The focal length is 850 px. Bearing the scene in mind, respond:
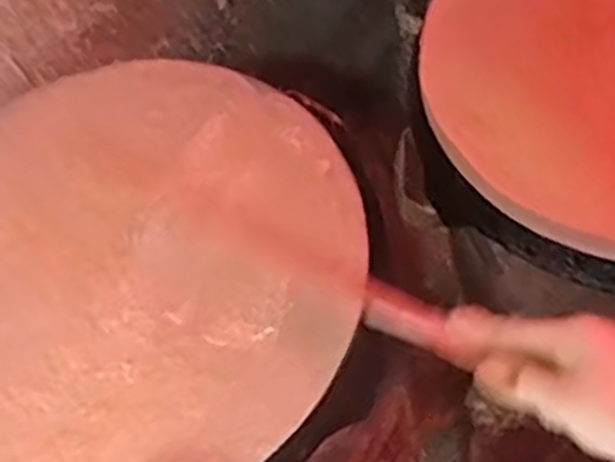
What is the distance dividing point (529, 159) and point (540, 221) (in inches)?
2.09

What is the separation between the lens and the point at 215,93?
27.60 inches

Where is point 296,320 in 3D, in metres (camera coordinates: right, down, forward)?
(-0.007, 0.062, 0.592)

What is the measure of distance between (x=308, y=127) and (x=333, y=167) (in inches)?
1.69

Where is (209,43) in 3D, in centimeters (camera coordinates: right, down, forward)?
(-15.4, -30.3, 141.9)

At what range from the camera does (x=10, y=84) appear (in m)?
1.183

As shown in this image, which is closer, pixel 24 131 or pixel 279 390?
pixel 279 390

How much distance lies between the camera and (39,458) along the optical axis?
587 mm

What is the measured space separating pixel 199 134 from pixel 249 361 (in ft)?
0.628

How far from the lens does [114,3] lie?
1233 millimetres

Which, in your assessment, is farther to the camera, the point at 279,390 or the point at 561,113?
the point at 561,113

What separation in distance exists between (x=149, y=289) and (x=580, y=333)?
30.6cm

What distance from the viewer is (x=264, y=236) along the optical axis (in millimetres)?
619

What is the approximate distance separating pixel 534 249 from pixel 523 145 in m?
0.082

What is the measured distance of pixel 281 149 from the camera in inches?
26.05

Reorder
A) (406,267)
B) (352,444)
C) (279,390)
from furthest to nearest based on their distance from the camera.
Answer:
(406,267)
(352,444)
(279,390)

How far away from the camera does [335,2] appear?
153.9cm

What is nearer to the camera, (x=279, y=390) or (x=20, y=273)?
(x=279, y=390)

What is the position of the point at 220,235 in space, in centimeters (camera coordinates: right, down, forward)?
(-6.1, 0.3, 62.7)

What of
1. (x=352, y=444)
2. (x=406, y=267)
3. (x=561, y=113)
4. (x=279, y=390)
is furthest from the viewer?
(x=406, y=267)

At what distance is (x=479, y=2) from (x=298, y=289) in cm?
28.9

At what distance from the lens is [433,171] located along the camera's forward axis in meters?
0.660

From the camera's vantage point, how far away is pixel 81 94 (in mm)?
719
